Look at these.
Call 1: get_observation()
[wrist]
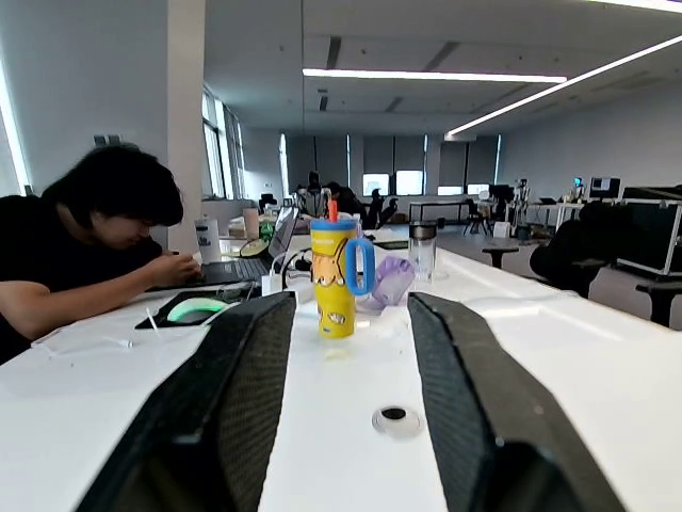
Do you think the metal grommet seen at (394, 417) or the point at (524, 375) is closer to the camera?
point at (524, 375)
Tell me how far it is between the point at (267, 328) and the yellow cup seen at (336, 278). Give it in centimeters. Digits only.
49.2
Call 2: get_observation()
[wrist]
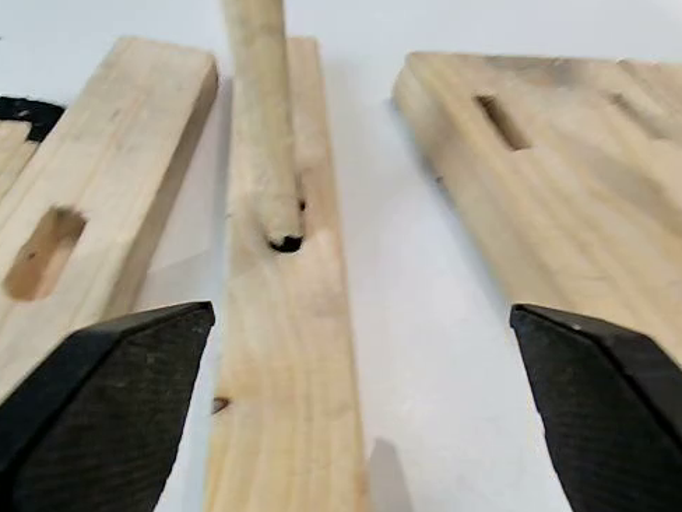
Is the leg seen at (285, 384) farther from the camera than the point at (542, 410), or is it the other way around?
leg seen at (285, 384)
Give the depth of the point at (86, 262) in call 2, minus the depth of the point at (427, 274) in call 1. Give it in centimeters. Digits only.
-64.8
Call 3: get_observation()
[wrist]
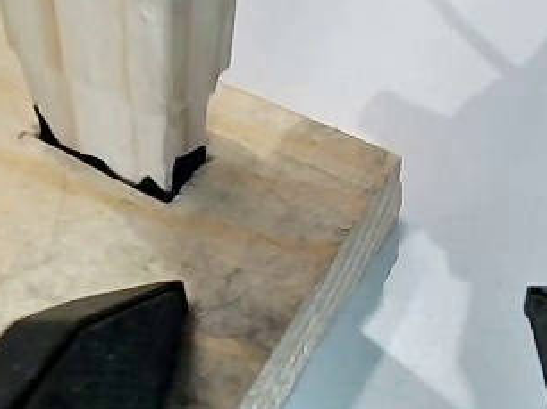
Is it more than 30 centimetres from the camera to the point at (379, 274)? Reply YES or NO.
NO.
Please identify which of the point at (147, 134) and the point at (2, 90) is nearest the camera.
point at (147, 134)
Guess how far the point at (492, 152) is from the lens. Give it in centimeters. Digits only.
14.7
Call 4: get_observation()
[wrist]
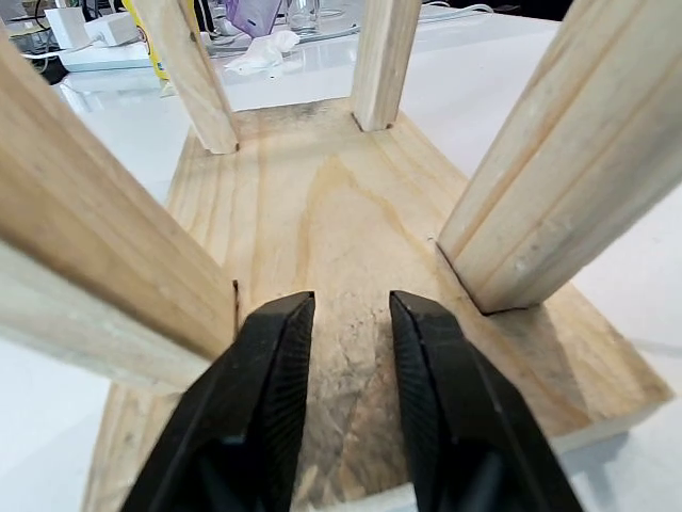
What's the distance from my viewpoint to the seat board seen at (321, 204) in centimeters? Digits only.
15.6
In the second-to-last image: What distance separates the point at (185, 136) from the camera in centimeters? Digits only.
11.1
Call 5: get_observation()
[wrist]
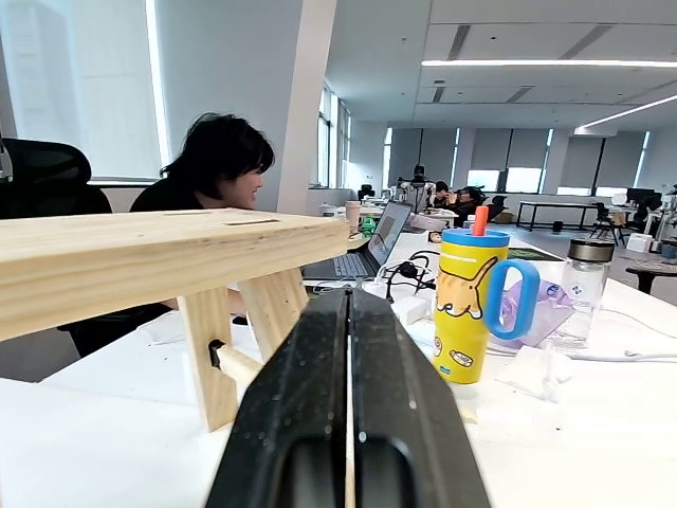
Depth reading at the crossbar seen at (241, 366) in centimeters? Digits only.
27.1
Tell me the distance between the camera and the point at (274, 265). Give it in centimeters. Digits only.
15.6
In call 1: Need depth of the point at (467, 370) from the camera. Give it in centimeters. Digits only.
6.0
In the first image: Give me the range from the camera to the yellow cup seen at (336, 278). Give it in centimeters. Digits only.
56.7
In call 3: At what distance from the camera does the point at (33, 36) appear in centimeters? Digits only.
11.0
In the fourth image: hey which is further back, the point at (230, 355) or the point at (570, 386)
point at (570, 386)
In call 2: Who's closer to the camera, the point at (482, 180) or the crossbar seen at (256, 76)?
crossbar seen at (256, 76)
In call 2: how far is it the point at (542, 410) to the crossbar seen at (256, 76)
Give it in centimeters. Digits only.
8.9
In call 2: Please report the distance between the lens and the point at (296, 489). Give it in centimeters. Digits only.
9.2
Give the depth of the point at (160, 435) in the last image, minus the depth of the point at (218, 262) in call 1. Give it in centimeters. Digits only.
-91.0
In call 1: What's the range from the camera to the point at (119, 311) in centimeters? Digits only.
76.2
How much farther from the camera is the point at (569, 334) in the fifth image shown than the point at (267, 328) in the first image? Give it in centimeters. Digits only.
49.5
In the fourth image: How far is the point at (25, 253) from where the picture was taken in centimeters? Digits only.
5.7
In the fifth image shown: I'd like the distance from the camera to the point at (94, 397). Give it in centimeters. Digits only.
38.5
